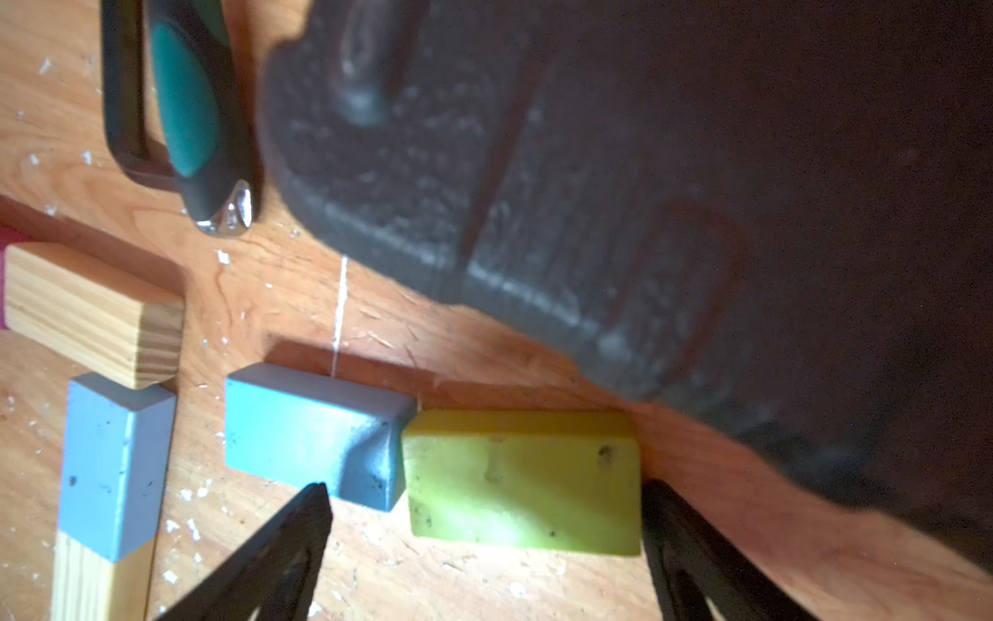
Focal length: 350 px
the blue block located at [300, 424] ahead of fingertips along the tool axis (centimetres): 1.5
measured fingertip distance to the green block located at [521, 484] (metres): 0.011
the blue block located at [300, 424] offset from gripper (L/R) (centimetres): left by 5.6
